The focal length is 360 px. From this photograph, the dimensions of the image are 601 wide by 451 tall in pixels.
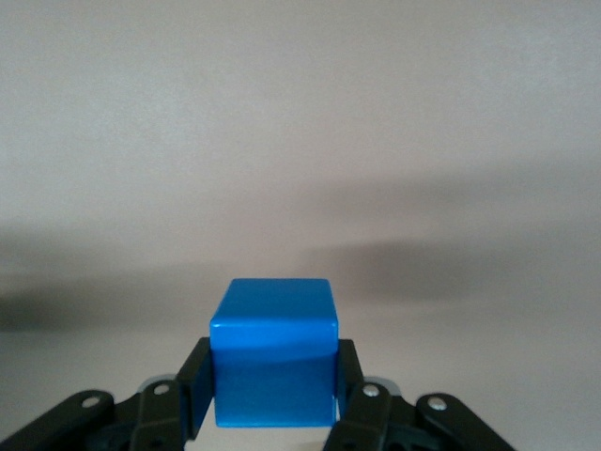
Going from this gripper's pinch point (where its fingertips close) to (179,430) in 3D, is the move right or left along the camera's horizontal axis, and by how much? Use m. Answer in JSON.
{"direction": "left", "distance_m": 0.020}

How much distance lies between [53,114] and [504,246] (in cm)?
41.5

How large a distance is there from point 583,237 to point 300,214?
10.03 inches

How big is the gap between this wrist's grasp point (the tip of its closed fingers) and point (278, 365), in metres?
0.02

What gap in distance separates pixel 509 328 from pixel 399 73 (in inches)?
10.13

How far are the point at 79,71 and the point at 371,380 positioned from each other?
331 millimetres

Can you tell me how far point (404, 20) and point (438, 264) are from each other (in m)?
0.21

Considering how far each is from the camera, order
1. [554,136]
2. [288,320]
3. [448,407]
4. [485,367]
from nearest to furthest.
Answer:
[448,407] → [288,320] → [554,136] → [485,367]

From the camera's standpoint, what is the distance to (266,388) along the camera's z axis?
0.482 ft

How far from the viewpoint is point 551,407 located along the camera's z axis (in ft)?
1.20

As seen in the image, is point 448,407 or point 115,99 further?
point 115,99

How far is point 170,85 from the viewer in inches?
11.92

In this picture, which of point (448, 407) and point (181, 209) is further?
point (181, 209)

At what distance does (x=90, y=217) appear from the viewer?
331mm

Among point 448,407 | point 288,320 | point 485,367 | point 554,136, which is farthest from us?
point 485,367

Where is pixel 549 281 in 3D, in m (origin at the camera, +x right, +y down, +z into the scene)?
(0.229, 0.050, 0.334)

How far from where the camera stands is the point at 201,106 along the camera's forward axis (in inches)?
12.05

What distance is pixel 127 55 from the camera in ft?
0.98

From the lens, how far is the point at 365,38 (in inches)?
11.41

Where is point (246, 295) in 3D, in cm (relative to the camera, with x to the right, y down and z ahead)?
(-2.6, 3.2, 16.8)

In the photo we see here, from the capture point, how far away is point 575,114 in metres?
0.30

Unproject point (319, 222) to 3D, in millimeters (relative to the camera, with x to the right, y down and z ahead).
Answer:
(15, -4, 327)

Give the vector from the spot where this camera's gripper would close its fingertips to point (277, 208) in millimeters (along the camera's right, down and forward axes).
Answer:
(-12, -77, 161)

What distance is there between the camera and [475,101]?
299mm

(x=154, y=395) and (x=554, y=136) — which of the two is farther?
(x=554, y=136)

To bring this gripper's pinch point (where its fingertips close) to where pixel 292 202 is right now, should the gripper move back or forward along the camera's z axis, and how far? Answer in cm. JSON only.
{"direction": "forward", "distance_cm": 16.0}

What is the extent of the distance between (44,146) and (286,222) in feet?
0.73
